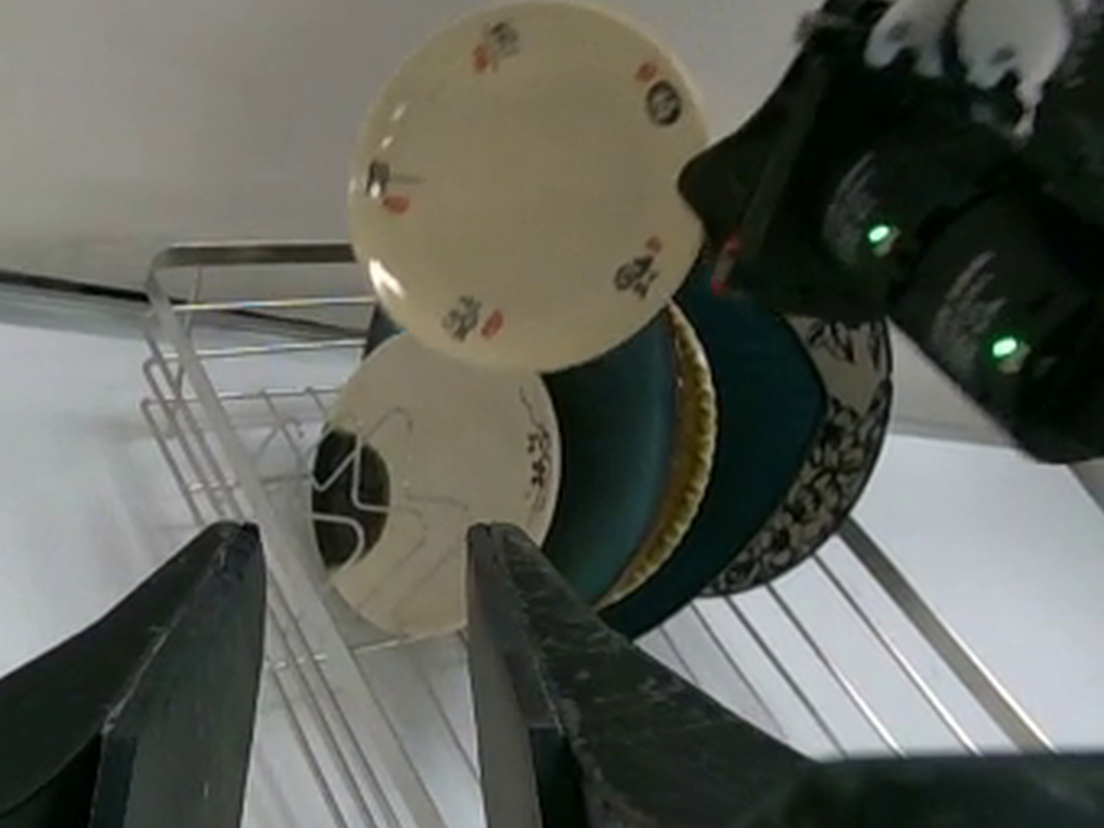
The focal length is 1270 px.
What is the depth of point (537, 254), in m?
0.511
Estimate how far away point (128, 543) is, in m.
0.609
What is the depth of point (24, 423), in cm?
64.1
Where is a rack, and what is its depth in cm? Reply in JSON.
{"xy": [836, 654], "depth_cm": 72.9}
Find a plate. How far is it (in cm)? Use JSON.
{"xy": [524, 232], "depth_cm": 51.3}
